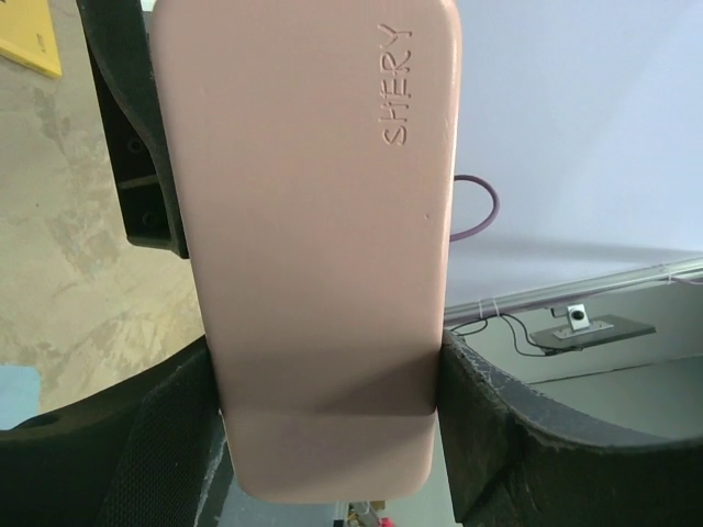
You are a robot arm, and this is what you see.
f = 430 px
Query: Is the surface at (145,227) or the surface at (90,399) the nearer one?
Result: The surface at (90,399)
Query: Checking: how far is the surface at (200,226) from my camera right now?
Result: ~10.1 centimeters
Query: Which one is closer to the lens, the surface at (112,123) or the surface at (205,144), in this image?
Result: The surface at (205,144)
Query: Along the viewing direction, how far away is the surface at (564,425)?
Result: ~7.0 centimeters
